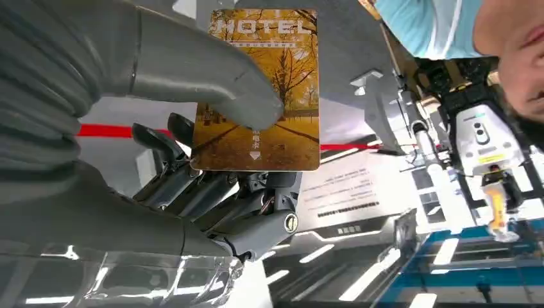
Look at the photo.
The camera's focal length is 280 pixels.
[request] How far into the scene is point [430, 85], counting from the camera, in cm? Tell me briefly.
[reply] The estimated depth of point [430, 85] from the camera is 179.7 centimeters.
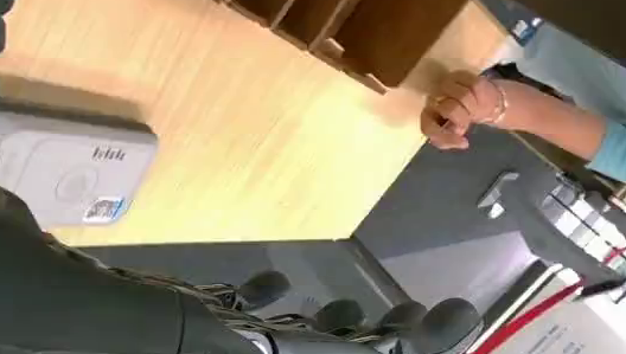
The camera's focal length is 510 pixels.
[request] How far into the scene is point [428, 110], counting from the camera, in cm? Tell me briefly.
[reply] The estimated depth of point [428, 110] from the camera is 60.4 centimeters.
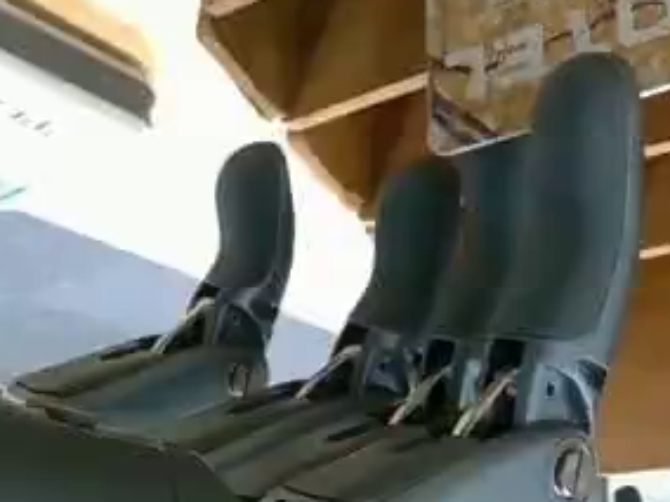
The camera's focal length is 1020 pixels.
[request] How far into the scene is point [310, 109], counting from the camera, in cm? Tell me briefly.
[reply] The estimated depth of point [310, 109] from the camera is 18.6 centimeters.
